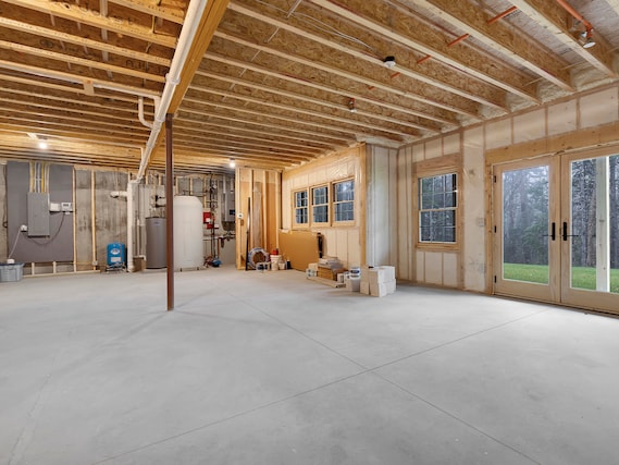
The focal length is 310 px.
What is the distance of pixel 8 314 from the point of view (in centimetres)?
440

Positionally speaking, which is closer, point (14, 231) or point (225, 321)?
point (225, 321)

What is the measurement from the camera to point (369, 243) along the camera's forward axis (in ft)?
20.8

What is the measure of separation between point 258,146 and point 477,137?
14.6 feet

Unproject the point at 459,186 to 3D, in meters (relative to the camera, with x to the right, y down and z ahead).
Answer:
(2.77, -0.84, 5.52)

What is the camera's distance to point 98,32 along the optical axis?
3.15 meters

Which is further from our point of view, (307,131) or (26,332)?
(307,131)

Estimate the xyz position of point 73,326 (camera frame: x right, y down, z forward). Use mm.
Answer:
(-2808, 1117, 3778)

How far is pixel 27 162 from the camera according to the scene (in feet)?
26.5

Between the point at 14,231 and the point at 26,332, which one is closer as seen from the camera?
the point at 26,332

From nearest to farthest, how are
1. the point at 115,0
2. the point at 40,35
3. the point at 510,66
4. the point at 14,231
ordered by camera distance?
1. the point at 115,0
2. the point at 40,35
3. the point at 510,66
4. the point at 14,231

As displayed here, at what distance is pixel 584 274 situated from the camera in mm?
5428

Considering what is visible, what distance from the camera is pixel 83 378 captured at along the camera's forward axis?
2.43m

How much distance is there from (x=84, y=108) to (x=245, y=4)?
3.70 metres

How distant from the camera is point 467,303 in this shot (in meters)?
4.53

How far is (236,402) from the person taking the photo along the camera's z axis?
2.03 metres

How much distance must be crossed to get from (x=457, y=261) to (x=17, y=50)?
6.68 m

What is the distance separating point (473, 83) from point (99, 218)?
9678 millimetres

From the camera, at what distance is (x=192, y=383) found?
2.30 metres

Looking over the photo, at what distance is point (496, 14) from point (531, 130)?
2.32 metres

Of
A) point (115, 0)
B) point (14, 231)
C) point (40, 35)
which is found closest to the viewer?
point (115, 0)

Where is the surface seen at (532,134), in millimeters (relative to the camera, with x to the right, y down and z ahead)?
(3413, -1495, 4534)

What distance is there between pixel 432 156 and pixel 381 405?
5219 millimetres
